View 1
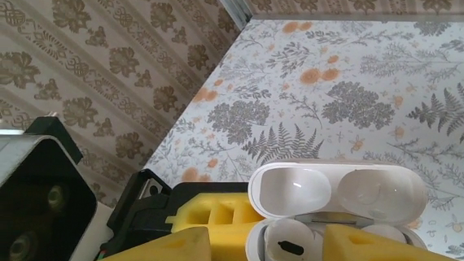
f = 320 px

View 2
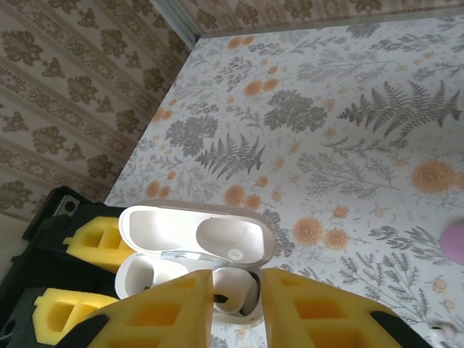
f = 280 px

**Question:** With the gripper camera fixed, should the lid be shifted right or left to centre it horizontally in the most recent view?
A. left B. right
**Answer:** B. right

